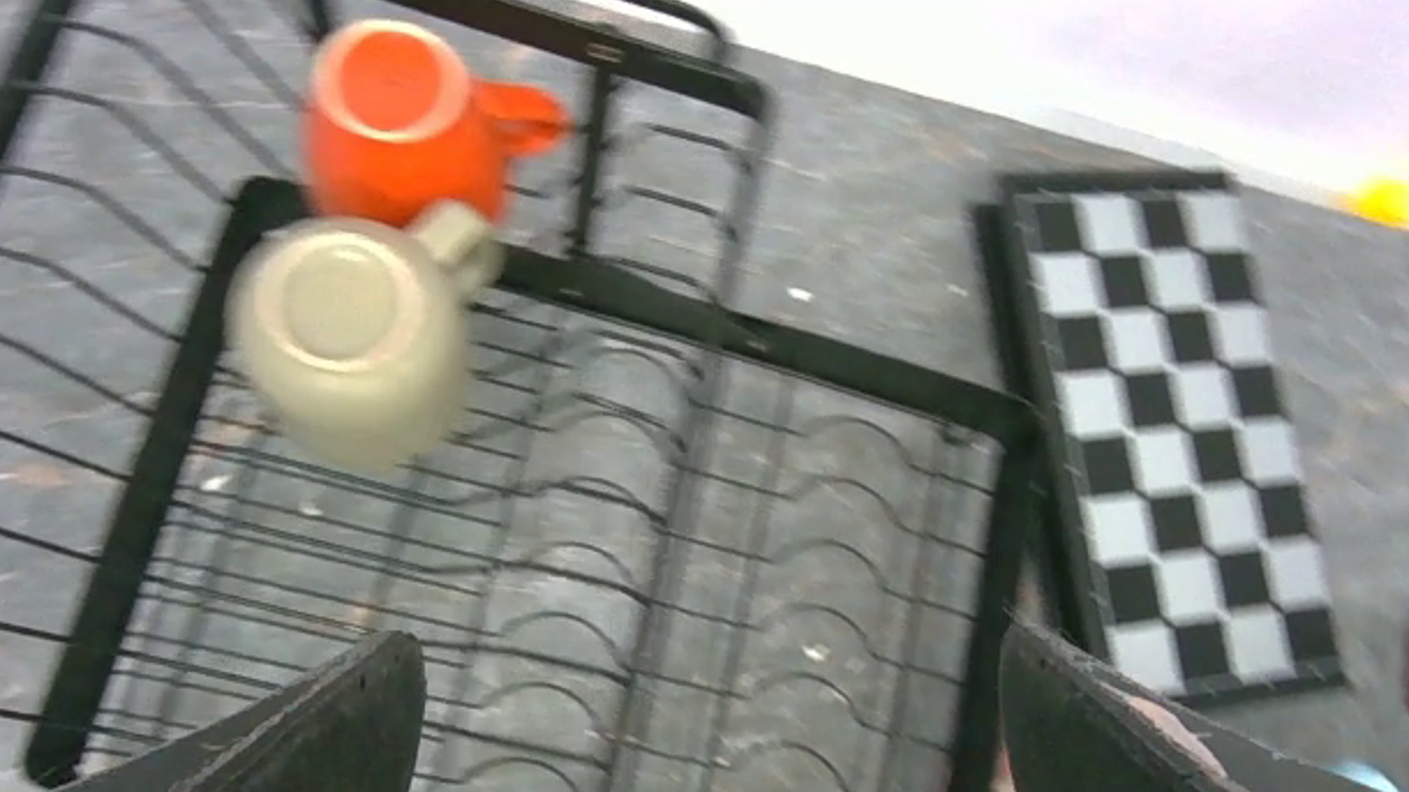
Answer: to be horizontally centred in the photo, the beige cup near (354,289) moves right.
To bring the orange cup near (414,132) to the horizontal middle of the image, push it to the right.
The way the orange cup near (414,132) must go, vertically in the frame, to land at the beige cup near (354,289) is down.
